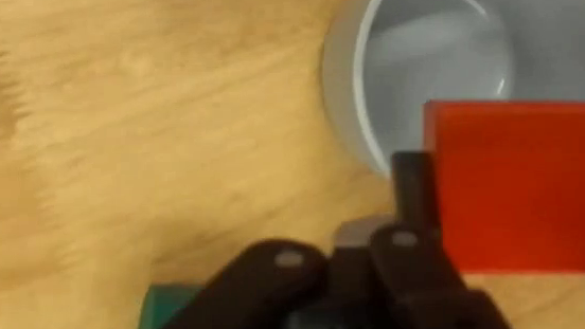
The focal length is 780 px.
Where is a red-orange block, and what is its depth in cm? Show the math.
Position in the image: (520, 151)
Endpoints: (517, 102), (517, 271)
Apparent size = 271 - 102 = 169 px
Actual size: about 3.2 cm
Distance from the camera = focal length * actual size / apparent size = 780 * 3.2 / 169 = 14.8 cm
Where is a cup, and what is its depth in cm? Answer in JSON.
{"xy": [482, 24], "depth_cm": 27.0}
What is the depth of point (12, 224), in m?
0.237
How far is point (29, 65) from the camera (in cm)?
23.5
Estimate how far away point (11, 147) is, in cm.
23.5
